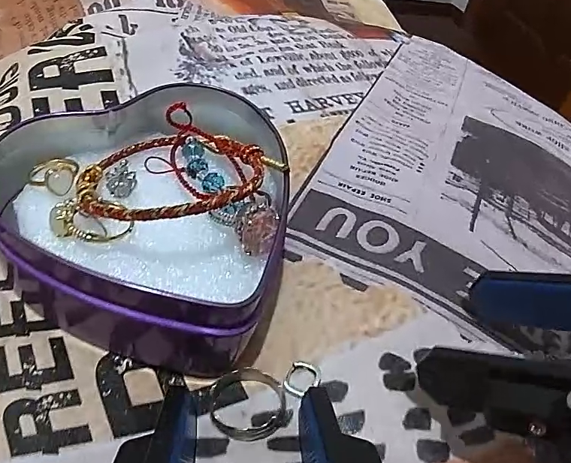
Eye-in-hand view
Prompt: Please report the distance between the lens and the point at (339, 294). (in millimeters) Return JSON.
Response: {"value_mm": 152}

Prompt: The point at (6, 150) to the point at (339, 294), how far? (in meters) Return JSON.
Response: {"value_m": 0.120}

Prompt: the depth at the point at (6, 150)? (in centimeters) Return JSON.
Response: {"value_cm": 12.8}

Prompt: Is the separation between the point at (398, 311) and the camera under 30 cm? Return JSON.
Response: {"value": true}

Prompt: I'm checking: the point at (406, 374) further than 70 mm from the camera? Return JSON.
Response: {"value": true}

